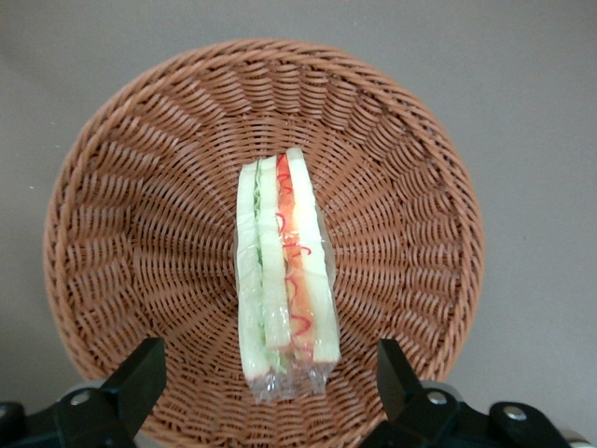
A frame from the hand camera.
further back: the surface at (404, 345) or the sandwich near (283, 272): surface at (404, 345)
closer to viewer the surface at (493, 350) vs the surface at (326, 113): surface at (326, 113)
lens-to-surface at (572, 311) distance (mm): 316
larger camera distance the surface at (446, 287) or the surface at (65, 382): surface at (65, 382)
